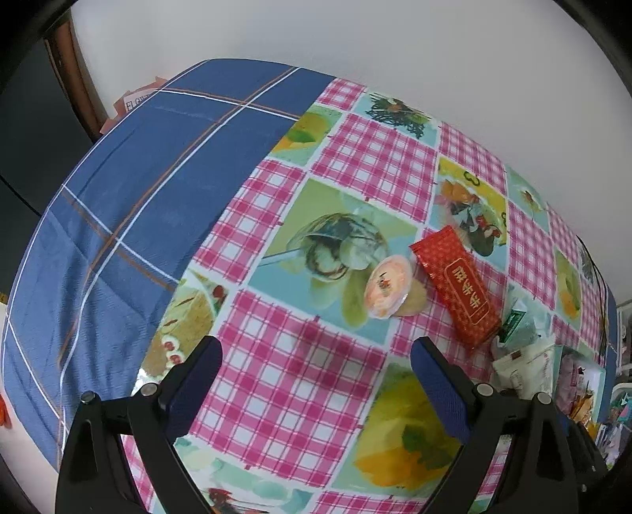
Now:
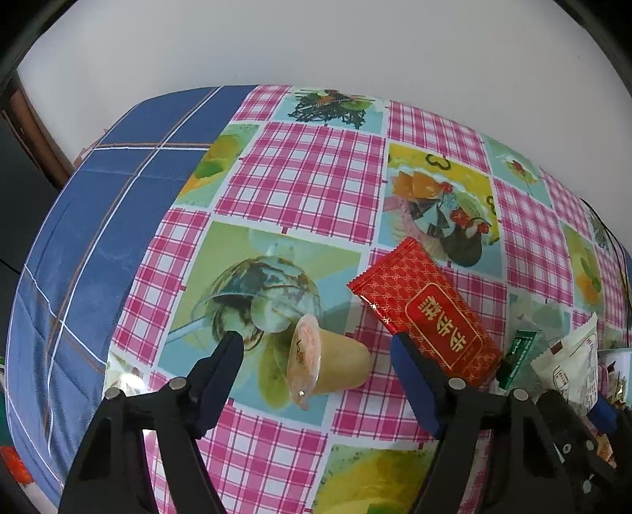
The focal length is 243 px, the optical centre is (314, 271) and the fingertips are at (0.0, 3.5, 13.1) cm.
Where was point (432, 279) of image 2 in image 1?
[462, 256]
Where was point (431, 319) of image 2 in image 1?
[460, 282]
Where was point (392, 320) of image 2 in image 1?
[436, 275]
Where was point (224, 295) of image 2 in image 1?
[319, 236]
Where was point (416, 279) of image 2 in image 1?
[452, 253]
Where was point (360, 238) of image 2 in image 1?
[417, 217]
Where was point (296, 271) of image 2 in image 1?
[374, 230]
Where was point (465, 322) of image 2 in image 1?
[480, 290]
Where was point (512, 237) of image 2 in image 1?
[515, 246]
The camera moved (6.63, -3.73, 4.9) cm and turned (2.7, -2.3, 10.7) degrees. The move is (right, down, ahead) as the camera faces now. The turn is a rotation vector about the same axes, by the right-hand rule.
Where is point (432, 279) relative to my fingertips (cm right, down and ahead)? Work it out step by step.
Match in image 1: (462, 256)
Lens distortion: too large to triangulate
Estimated depth ≈ 14.8 cm
Right of the camera ≈ 7.8 cm
Down from the camera ≈ 0.5 cm
Offset = (right, down, depth) − fingertips = (7.8, 0.5, 14.8) − (0.0, 3.5, 13.1) = (7.8, -3.0, 1.7) cm
Between the fingers? no
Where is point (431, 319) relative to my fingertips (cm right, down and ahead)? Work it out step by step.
Match in image 1: (460, 282)
Lens distortion: too large to triangulate
Estimated depth ≈ 13.8 cm
Right of the camera ≈ 7.3 cm
Down from the camera ≈ 3.0 cm
Offset = (right, down, depth) − fingertips = (7.3, 3.0, 13.8) − (0.0, 3.5, 13.1) = (7.3, -0.5, 0.7) cm
Between the fingers? no
